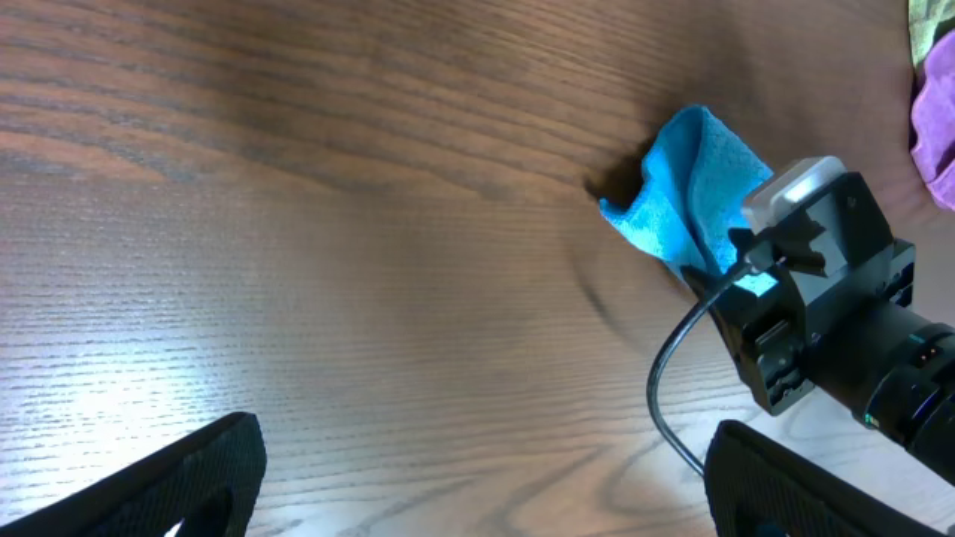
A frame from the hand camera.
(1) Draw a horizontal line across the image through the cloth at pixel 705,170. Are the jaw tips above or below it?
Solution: In the image, the jaw tips are below the cloth at pixel 705,170.
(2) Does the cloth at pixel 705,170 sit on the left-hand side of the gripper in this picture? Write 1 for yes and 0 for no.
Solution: 0
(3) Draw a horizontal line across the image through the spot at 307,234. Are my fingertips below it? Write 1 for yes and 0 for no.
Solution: 1.
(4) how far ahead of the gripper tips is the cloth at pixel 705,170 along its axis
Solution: About 267 mm, forward only.
